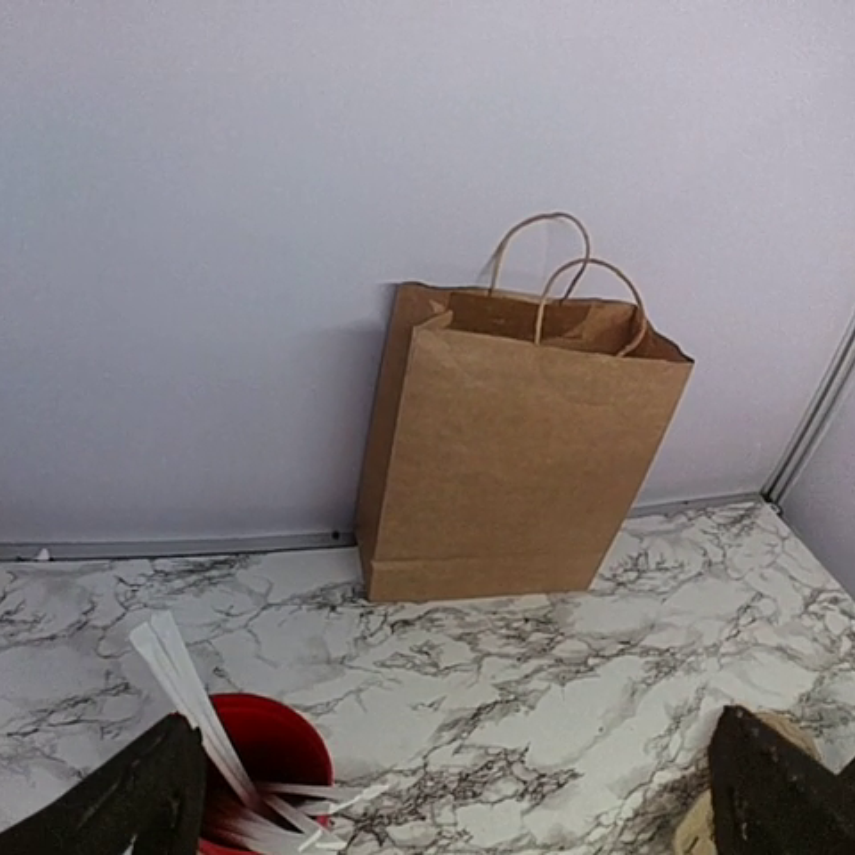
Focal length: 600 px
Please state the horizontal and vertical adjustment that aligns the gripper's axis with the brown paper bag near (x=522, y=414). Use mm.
Right: 58mm; down: 100mm.
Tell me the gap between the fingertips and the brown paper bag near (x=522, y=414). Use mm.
About 411mm.
